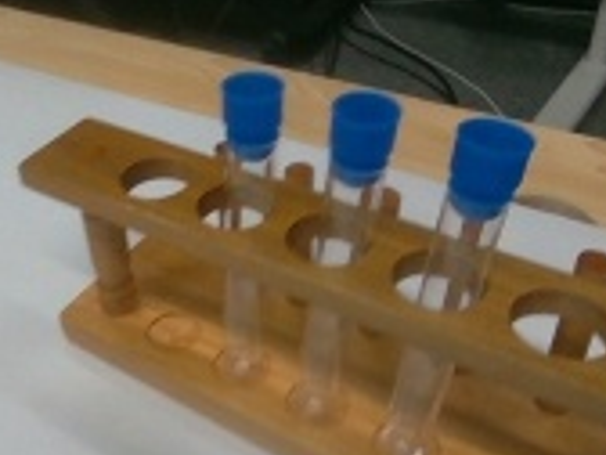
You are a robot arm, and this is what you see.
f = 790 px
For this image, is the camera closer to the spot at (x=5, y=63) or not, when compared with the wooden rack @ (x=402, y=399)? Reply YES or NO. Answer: NO.
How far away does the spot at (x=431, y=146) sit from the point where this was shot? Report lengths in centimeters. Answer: It's about 43.9 cm away.
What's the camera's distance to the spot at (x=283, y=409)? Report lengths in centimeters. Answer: Depth: 25.9 cm.
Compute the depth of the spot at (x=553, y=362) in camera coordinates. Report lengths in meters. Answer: Around 0.184 m.
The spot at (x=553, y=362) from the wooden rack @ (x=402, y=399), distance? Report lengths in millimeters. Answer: Roughly 57 mm.
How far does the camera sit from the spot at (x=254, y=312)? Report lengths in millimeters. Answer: Maybe 254 mm.
